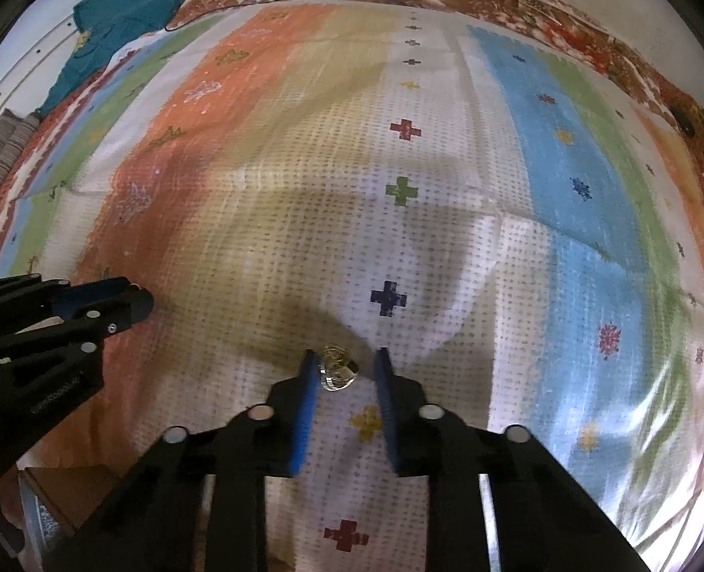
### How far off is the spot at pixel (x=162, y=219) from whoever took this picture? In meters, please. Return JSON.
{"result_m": 0.154}

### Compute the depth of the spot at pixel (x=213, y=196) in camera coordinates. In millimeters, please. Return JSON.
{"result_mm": 155}

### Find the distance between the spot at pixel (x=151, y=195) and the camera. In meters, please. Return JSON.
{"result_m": 0.160}

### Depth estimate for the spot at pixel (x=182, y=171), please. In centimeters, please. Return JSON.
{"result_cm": 16.4}

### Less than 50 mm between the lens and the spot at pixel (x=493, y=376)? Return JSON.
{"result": false}

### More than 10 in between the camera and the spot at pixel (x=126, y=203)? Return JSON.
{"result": false}

